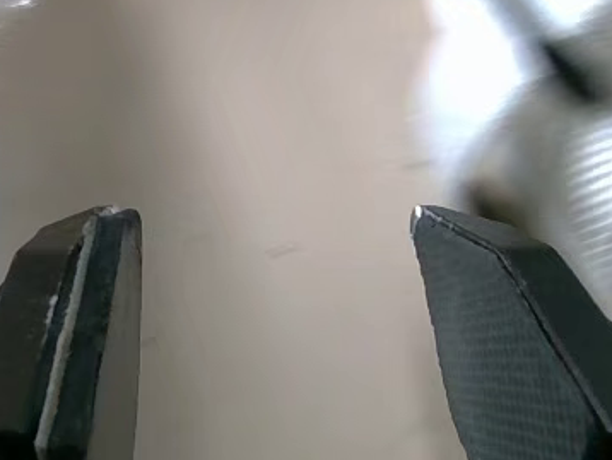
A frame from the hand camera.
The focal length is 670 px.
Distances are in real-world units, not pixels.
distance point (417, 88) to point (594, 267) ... 0.05 m
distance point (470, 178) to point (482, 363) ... 0.06 m
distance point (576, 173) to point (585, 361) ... 0.07 m
